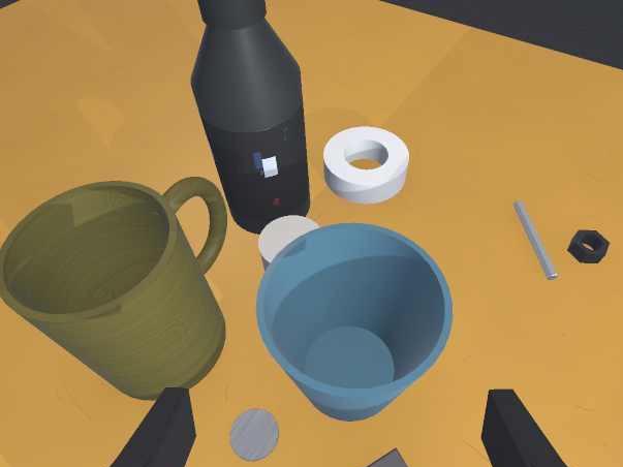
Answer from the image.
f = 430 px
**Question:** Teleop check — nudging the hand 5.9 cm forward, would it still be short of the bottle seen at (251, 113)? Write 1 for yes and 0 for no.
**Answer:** 1

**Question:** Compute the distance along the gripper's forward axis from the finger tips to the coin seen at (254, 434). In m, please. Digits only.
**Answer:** 0.075

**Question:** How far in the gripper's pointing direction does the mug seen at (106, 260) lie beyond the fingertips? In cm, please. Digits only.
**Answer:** 11.5

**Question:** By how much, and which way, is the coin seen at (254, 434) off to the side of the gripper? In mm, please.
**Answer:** 41 to the left

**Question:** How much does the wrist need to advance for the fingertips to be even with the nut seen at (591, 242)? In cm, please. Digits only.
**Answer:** 17.4

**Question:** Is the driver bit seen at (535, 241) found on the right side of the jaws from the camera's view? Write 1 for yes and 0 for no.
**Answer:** 1

